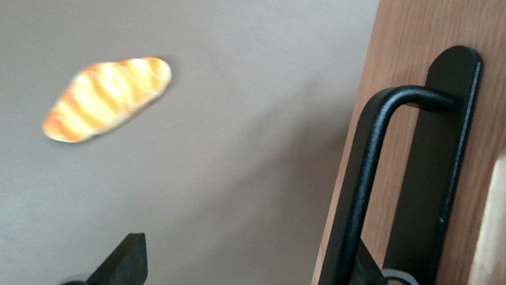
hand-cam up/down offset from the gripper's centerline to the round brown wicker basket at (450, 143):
No round brown wicker basket in this image.
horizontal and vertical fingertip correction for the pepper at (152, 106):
Not in this picture.
